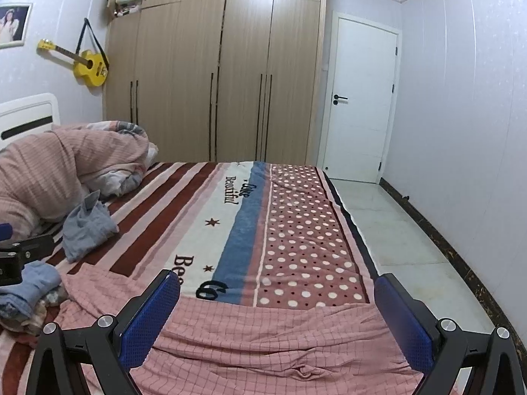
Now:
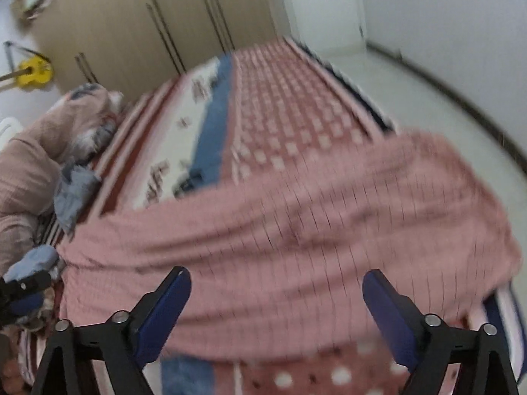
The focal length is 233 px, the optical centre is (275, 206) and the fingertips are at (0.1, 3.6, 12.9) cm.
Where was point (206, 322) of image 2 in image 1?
out of view
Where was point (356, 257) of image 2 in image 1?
[339, 389]
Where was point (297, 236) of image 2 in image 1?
[301, 371]
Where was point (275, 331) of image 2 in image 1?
out of view
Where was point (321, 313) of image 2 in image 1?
out of view
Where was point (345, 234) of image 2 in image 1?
[334, 374]
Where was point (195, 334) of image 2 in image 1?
out of view
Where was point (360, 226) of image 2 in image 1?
[346, 370]
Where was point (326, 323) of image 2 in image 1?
out of view
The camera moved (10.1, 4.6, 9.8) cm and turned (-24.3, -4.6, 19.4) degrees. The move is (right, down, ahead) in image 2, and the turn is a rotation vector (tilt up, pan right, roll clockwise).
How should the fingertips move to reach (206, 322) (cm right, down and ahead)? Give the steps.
Same point in image 1: out of view, so can't triangulate
Estimated depth ≈ 23.9 cm
Right of the camera ≈ -8.1 cm
Down from the camera ≈ 13.5 cm
Offset = (right, down, depth) - fingertips = (-8.1, 13.5, 23.9) - (0.1, 3.6, 12.9) = (-8.2, 9.9, 11.0) cm
Between the fingers? no
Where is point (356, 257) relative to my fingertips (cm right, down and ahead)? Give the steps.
Same point in image 1: (339, 389)
Lens distortion: too large to triangulate
Estimated depth ≈ 23.3 cm
Right of the camera ≈ 8.6 cm
Down from the camera ≈ 5.4 cm
Offset = (right, down, depth) - fingertips = (8.6, 5.4, 23.3) - (0.1, 3.6, 12.9) = (8.5, 1.8, 10.4) cm
Between the fingers? no
